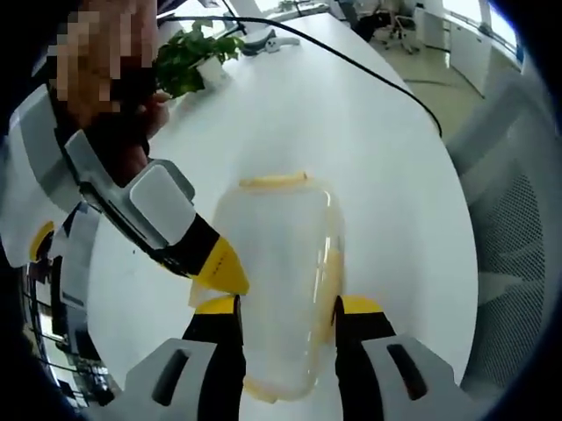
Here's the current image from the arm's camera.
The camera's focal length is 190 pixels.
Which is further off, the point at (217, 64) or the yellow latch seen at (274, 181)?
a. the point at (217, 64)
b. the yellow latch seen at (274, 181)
a.
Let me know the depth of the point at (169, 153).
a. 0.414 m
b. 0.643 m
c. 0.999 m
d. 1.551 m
a.
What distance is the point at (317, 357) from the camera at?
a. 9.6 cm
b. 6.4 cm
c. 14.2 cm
c.
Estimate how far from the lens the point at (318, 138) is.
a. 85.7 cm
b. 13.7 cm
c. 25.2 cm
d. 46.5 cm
c.
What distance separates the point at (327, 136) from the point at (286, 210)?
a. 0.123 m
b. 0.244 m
a.
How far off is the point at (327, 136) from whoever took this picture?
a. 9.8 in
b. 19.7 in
a.
